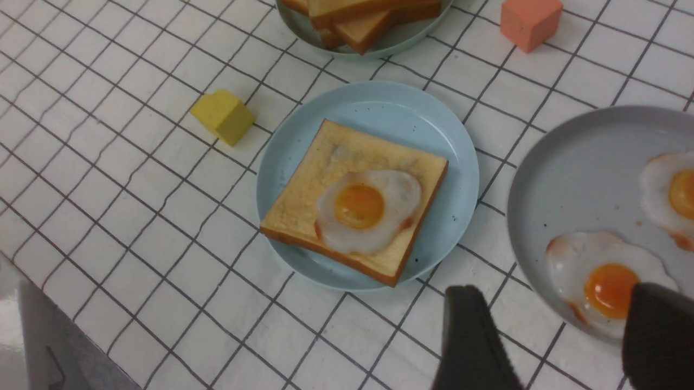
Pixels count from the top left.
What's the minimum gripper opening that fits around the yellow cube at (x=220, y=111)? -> 1.9 in
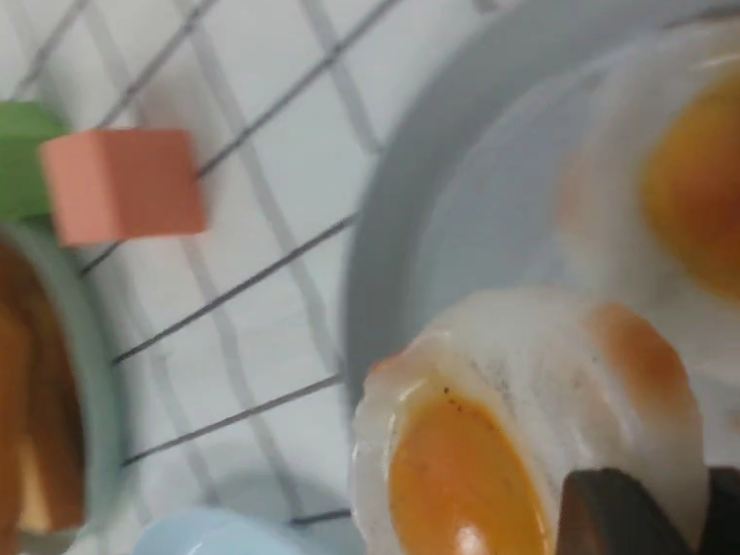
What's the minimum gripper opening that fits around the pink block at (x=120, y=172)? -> 1.3 in
